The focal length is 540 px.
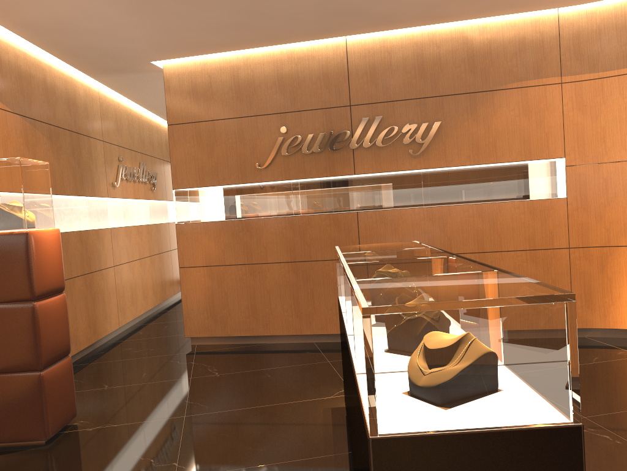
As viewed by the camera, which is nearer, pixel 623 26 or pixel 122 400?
pixel 122 400

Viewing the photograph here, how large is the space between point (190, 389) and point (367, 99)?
3.44m

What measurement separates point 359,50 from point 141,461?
446 centimetres

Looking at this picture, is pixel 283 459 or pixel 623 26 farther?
pixel 623 26

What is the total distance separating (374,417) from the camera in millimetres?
1544

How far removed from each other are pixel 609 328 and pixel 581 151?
5.93ft

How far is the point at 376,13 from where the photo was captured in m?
5.13

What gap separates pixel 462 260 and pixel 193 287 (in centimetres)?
443

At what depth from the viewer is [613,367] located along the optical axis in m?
4.61

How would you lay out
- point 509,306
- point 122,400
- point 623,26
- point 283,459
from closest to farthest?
point 509,306, point 283,459, point 122,400, point 623,26

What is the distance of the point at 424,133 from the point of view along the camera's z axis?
18.9 feet

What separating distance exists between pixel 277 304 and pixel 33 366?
9.43 ft

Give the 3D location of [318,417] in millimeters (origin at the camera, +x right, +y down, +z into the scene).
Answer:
(38, 1320, 3936)

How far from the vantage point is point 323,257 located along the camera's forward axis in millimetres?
6045

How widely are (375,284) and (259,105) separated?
451 centimetres

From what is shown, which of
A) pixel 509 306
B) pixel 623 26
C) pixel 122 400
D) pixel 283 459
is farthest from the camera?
pixel 623 26

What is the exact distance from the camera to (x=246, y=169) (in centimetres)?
616

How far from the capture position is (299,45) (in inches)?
234

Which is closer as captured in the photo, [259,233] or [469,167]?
[469,167]

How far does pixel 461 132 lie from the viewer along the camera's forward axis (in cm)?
568

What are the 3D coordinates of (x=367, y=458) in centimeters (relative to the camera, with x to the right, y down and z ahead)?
(16, 68, 165)

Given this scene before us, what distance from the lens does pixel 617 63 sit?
17.3ft

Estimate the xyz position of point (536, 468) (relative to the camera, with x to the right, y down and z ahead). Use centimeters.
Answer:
(63, 66, 154)
